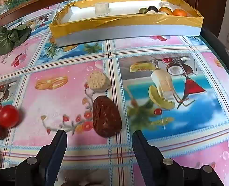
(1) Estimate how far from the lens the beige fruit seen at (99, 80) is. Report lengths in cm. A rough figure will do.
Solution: 16 centimeters
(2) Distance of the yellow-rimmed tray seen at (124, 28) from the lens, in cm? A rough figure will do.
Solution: 23 centimeters
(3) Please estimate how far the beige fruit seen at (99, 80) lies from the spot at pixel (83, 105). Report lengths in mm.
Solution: 36 millimeters
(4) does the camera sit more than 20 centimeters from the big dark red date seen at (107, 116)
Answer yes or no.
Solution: no
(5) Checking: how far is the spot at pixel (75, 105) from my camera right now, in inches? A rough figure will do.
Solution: 7 inches
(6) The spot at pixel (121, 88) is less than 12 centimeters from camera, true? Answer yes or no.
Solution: no
